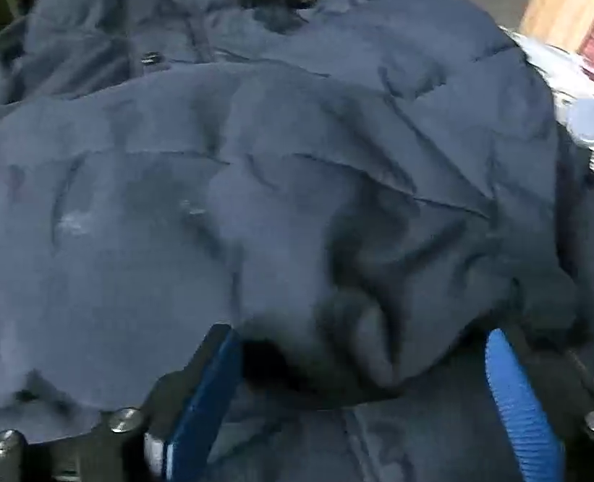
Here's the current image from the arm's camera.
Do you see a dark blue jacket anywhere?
Yep.

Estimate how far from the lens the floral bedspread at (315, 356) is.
I don't see a floral bedspread.

